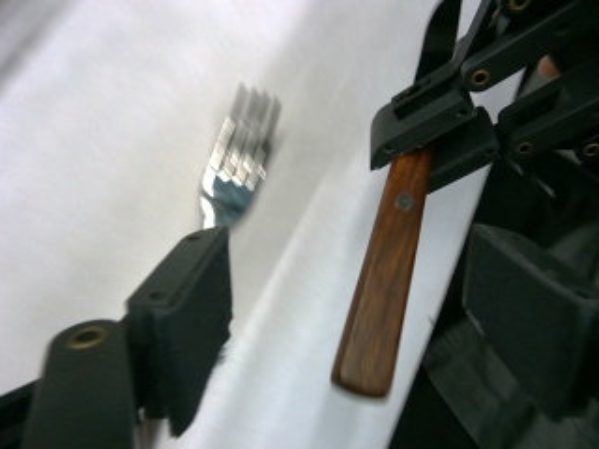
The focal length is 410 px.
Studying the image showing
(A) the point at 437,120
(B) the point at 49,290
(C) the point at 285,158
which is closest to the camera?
(A) the point at 437,120

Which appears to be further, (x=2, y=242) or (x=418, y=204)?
(x=2, y=242)

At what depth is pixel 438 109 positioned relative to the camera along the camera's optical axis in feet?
0.44

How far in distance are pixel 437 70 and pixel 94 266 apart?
0.16m

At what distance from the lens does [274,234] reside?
191mm

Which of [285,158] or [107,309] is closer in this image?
[107,309]

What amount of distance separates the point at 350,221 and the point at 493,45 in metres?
0.10

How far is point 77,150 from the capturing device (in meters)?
0.18

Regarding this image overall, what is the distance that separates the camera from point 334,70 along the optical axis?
21.5 cm

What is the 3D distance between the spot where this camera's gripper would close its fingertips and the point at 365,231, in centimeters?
8.9

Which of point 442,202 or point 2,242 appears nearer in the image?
point 2,242

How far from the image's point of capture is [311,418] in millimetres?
177

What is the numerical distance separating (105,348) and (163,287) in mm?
14

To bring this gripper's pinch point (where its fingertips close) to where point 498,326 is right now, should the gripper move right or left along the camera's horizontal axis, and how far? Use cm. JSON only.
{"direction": "right", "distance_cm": 2.9}

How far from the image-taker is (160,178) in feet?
0.61

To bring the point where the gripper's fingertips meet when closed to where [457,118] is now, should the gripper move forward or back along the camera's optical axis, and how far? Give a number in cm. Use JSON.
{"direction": "forward", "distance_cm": 2.1}

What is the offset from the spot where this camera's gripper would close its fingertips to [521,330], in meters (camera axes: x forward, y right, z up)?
(-0.031, 0.030, -0.015)

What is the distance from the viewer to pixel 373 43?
0.734 ft

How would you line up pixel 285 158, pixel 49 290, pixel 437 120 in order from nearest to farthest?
pixel 437 120 → pixel 49 290 → pixel 285 158

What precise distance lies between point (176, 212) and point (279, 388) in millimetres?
90

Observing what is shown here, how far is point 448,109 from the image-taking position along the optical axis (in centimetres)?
13.2

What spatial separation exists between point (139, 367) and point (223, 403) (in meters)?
0.12

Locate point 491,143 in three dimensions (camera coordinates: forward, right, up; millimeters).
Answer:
(140, 68, 29)

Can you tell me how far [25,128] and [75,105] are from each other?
0.075 ft

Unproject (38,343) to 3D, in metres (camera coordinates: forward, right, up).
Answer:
(0.164, -0.104, -0.047)

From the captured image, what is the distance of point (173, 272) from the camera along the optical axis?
0.08 meters

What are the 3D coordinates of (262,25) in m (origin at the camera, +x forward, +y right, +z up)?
(0.213, -0.019, 0.105)
